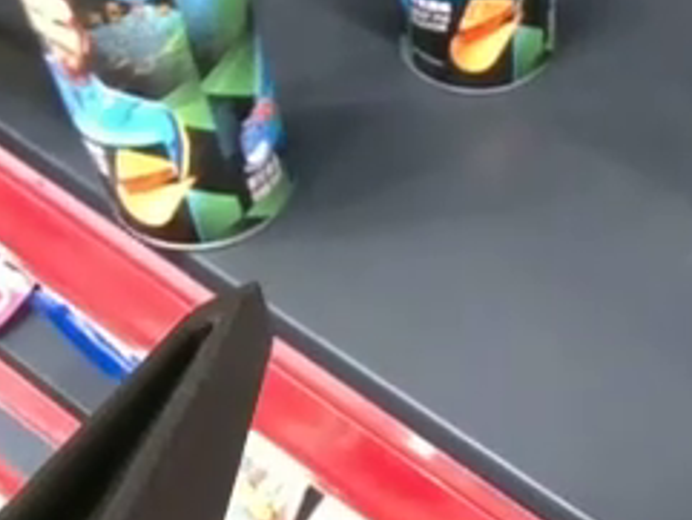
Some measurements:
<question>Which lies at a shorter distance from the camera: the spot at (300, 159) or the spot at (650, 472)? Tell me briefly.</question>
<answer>The spot at (650, 472) is nearer the lens.</answer>
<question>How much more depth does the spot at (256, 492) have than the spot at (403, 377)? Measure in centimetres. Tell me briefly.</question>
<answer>Roughly 42.3 centimeters farther from the camera.</answer>
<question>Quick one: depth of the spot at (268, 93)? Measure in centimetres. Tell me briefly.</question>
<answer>33.2 centimeters, roughly.</answer>
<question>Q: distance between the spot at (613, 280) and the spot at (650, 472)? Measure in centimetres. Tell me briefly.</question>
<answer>roughly 7.7 centimeters</answer>
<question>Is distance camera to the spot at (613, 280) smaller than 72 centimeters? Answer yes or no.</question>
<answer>yes</answer>
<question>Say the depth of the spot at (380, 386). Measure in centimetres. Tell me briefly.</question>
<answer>It's roughly 31.0 centimeters from the lens.</answer>
